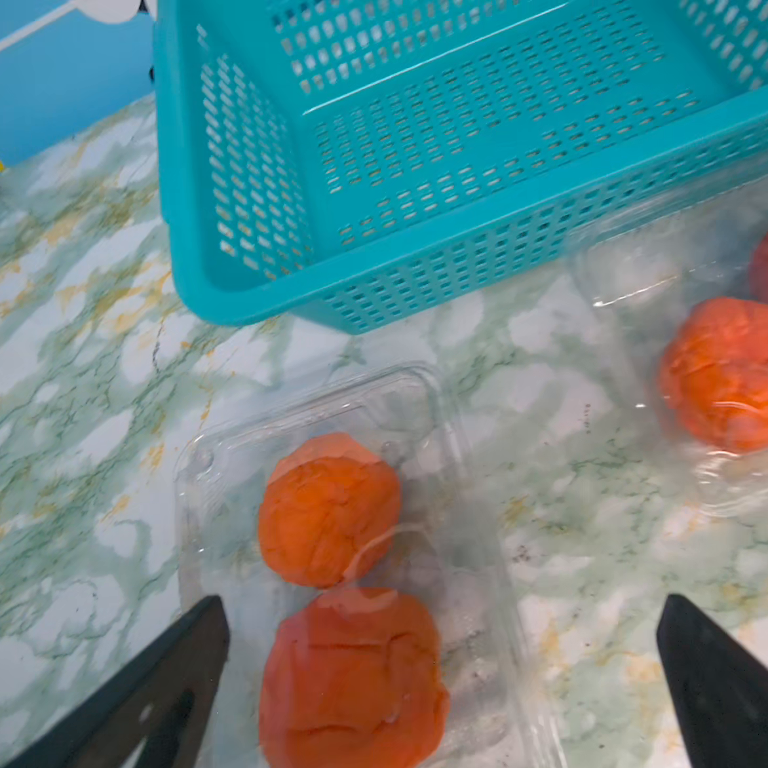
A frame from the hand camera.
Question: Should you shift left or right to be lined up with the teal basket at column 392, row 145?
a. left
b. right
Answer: a.

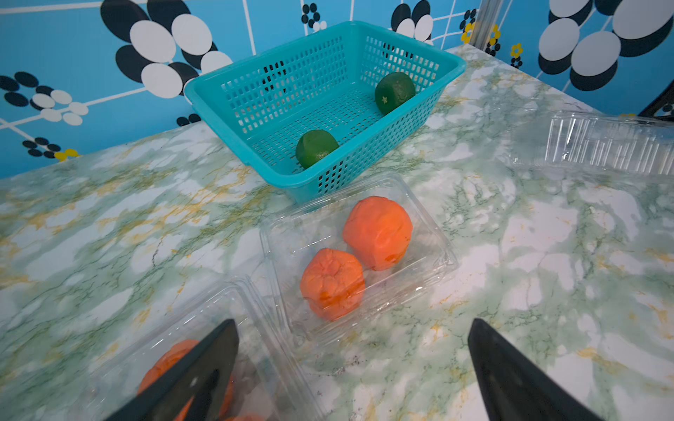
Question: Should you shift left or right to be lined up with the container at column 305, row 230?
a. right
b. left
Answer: b.

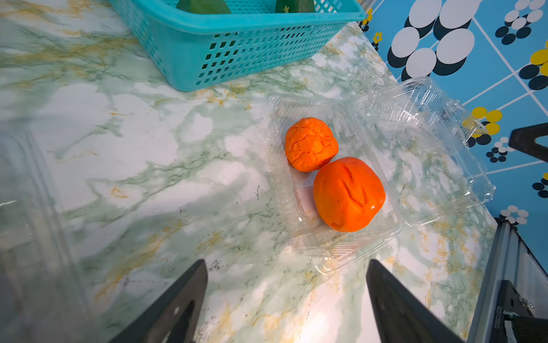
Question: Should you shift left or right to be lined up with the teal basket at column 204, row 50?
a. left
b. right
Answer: a.

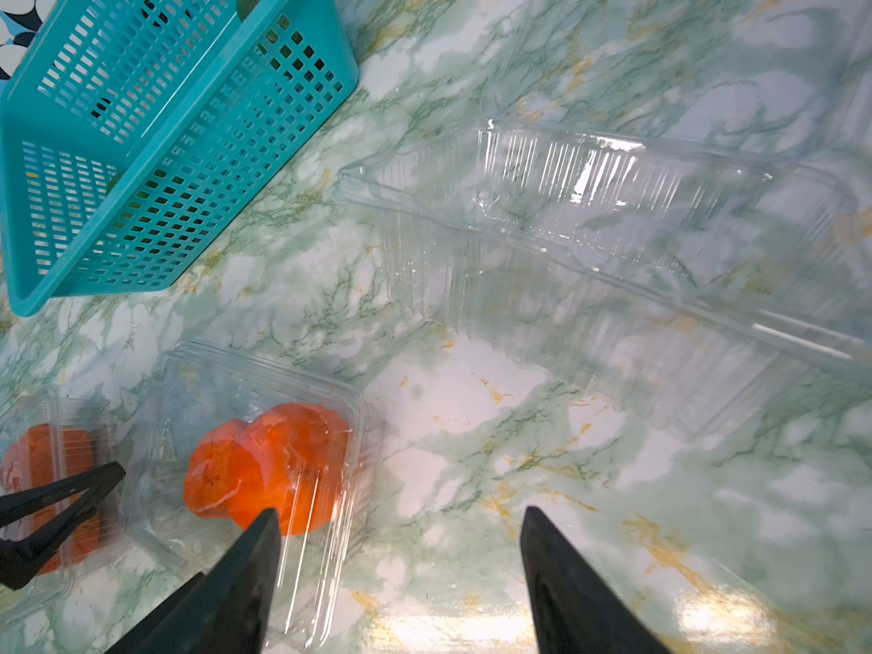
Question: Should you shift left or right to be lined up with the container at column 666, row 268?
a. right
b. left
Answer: a.

